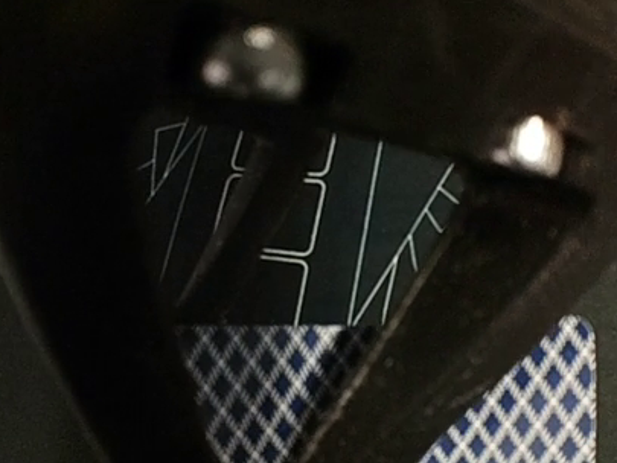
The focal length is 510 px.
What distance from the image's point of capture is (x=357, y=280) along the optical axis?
0.197 metres

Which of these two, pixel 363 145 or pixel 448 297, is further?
pixel 363 145

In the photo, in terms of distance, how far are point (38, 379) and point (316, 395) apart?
21.6cm

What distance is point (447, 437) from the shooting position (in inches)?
2.32

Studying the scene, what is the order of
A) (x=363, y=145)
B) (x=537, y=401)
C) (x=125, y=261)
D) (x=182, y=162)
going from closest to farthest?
(x=125, y=261) → (x=537, y=401) → (x=363, y=145) → (x=182, y=162)

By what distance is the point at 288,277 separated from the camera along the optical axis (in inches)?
8.07

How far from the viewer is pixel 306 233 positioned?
209 millimetres

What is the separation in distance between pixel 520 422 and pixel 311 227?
157 mm

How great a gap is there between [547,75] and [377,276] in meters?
0.166

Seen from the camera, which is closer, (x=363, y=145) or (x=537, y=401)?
(x=537, y=401)

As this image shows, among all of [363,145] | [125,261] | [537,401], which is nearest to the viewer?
[125,261]

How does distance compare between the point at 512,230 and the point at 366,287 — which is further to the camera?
the point at 366,287

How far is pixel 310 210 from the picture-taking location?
0.698 feet

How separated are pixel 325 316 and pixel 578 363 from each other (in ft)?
0.467

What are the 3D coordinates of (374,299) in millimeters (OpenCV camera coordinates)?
(25, 26, 193)

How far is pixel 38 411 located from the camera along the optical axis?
21.6 centimetres

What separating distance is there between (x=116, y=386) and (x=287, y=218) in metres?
0.180

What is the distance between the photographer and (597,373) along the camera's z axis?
16.0 centimetres

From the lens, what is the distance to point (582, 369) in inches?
2.23

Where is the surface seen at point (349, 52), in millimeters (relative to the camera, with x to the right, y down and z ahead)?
(2, -11, 30)

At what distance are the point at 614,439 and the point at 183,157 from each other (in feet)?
0.723

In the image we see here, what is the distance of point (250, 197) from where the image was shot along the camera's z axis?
0.386ft

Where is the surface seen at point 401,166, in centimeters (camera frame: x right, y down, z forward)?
(3.8, -2.7, 20.9)
